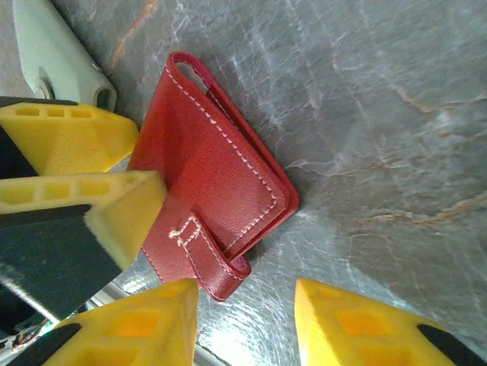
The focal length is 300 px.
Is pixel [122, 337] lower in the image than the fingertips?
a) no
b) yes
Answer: b
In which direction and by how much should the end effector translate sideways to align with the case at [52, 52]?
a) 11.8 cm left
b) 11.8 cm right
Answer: a
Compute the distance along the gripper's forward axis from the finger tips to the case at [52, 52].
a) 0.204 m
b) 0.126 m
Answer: b
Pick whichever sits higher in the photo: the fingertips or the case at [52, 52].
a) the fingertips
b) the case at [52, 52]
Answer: b
